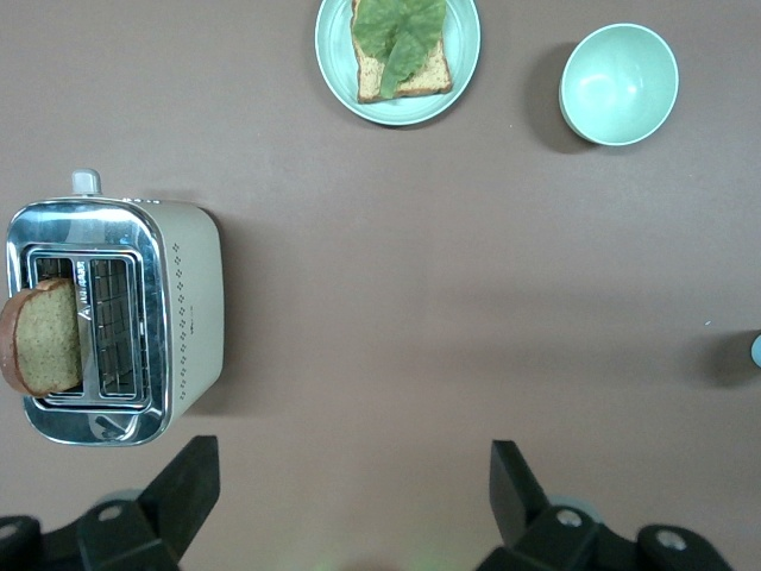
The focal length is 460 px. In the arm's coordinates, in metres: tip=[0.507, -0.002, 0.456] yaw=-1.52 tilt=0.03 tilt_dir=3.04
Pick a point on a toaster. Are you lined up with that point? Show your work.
Toaster: at (140, 258)
Going straight down, the gripper lands at: (378, 298)
Gap right in the image: about -0.221 m
Gap up in the image: about 0.066 m
Image right, in the arm's axes = (cos(yaw), sin(yaw)) = (cos(-1.52), sin(-1.52)) = (0.051, -0.999)
Image up, in the arm's axes = (-sin(yaw), cos(yaw)) = (0.999, 0.051)
Move = gap right * image right + gap up * image up = -0.221 * (0.051, -0.999) + 0.066 * (0.999, 0.051) = (0.055, 0.224) m
Goal = tip + move = (0.507, -0.002) + (0.055, 0.224) = (0.562, 0.222) m
Distance to move = sqrt(0.055^2 + 0.224^2) = 0.231 m
Lined up (within 0.02 m)? 0.231 >= 0.02, so no
